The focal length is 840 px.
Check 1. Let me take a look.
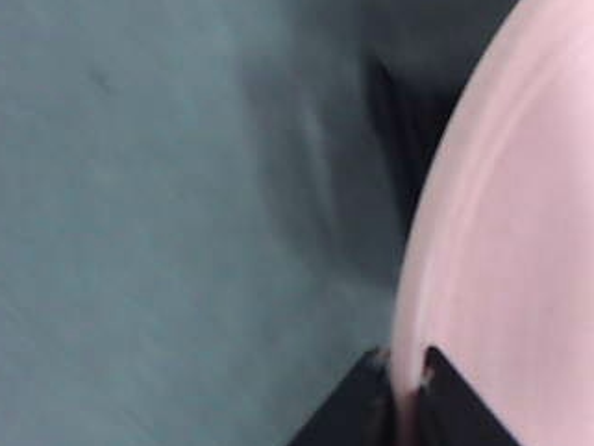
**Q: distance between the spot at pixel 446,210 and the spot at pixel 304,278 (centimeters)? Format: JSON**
{"answer_cm": 36.0}

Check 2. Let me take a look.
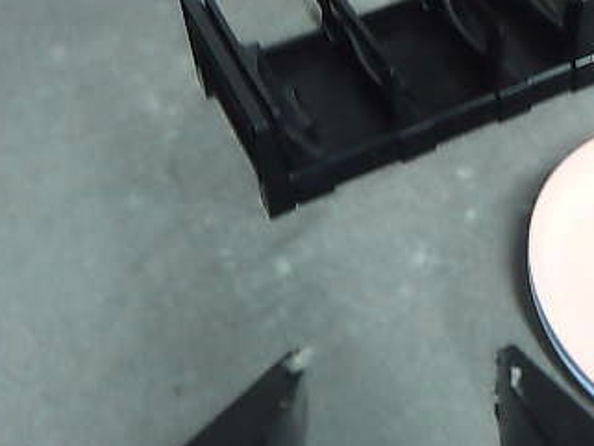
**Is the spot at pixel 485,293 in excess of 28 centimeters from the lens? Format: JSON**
{"answer": true}

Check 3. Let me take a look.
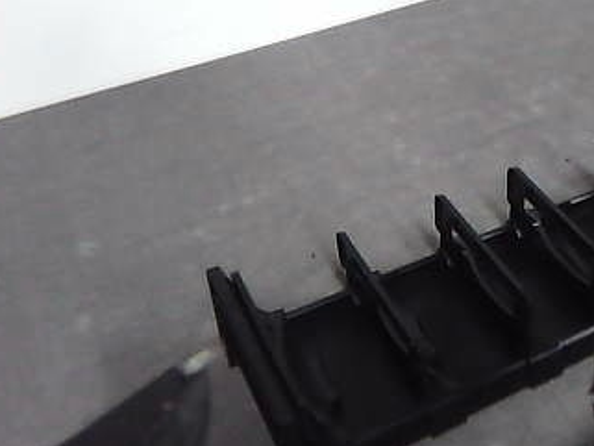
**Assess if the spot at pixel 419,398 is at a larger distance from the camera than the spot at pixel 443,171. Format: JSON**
{"answer": false}

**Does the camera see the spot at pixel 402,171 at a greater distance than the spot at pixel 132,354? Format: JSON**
{"answer": true}

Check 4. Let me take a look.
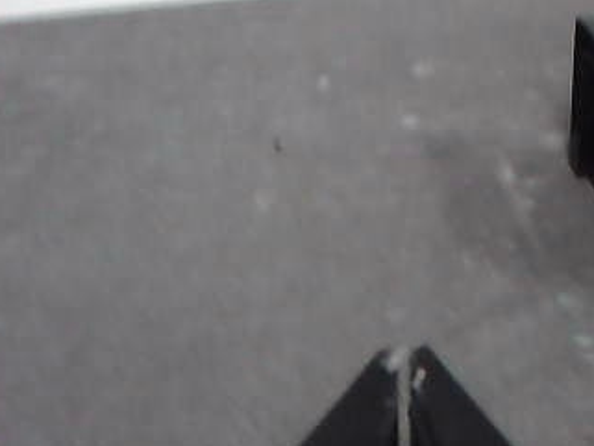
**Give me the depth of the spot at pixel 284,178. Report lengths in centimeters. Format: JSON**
{"answer_cm": 43.8}

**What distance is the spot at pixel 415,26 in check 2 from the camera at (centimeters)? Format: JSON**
{"answer_cm": 56.0}

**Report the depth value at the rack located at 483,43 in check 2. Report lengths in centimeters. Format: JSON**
{"answer_cm": 50.2}

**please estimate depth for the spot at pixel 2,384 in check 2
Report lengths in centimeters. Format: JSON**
{"answer_cm": 44.8}

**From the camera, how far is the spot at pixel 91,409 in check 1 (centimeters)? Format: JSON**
{"answer_cm": 47.1}

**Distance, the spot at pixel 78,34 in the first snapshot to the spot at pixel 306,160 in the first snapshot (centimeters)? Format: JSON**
{"answer_cm": 16.0}

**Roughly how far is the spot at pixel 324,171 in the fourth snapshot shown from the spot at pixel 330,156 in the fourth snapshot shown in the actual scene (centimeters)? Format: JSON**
{"answer_cm": 1.6}

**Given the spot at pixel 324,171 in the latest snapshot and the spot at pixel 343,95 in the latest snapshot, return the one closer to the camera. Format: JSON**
{"answer": "spot at pixel 324,171 in the latest snapshot"}

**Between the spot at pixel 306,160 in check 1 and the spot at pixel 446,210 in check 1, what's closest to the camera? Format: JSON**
{"answer": "spot at pixel 446,210 in check 1"}

